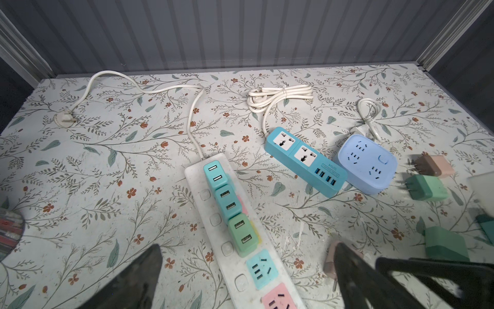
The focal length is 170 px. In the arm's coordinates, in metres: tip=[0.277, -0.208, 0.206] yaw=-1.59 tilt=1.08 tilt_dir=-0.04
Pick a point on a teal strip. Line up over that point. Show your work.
Teal strip: pixel (305, 163)
Where the gripper would land: (239, 273)
Error right in the picture ≈ 0.119 m
Error up in the picture ≈ 0.160 m
Picture right, in the arm's axes = (cos(yaw), sin(yaw)) = (cos(-1.59), sin(-1.59)) = (-0.019, -1.000)
Picture up, in the arm's axes = (-sin(yaw), cos(yaw)) = (1.000, -0.019)
Move = error right * picture right + error up * picture up = 0.119 * (-0.019, -1.000) + 0.160 * (1.000, -0.019) = (0.158, -0.122) m
Goal = tip + move = (0.277, -0.208) + (0.158, -0.122) = (0.435, -0.330) m
Distance to move = sqrt(0.158^2 + (-0.122)^2) = 0.200 m
Lined up before moving (within 0.02 m)? 0.200 >= 0.02, so no
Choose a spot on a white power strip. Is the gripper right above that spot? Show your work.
White power strip: pixel (196, 176)
Where the gripper would land: (239, 273)
Error right in the picture ≈ -0.077 m
Error up in the picture ≈ 0.132 m
Picture right, in the arm's axes = (cos(yaw), sin(yaw)) = (cos(-1.59), sin(-1.59)) = (-0.019, -1.000)
Picture up, in the arm's axes = (-sin(yaw), cos(yaw)) = (1.000, -0.019)
Move = error right * picture right + error up * picture up = -0.077 * (-0.019, -1.000) + 0.132 * (1.000, -0.019) = (0.133, 0.074) m
Goal = tip + move = (0.277, -0.208) + (0.133, 0.074) = (0.410, -0.134) m
Distance to move = sqrt(0.133^2 + 0.074^2) = 0.152 m
Lined up (within 0.02 m)? 0.152 >= 0.02, so no
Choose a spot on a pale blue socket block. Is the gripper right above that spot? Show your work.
Pale blue socket block: pixel (365, 163)
Where the gripper would land: (239, 273)
Error right in the picture ≈ 0.236 m
Error up in the picture ≈ 0.163 m
Picture right, in the arm's axes = (cos(yaw), sin(yaw)) = (cos(-1.59), sin(-1.59)) = (-0.019, -1.000)
Picture up, in the arm's axes = (-sin(yaw), cos(yaw)) = (1.000, -0.019)
Move = error right * picture right + error up * picture up = 0.236 * (-0.019, -1.000) + 0.163 * (1.000, -0.019) = (0.159, -0.239) m
Goal = tip + move = (0.277, -0.208) + (0.159, -0.239) = (0.436, -0.447) m
Distance to move = sqrt(0.159^2 + (-0.239)^2) = 0.287 m
Lined up (within 0.02 m)? 0.287 >= 0.02, so no
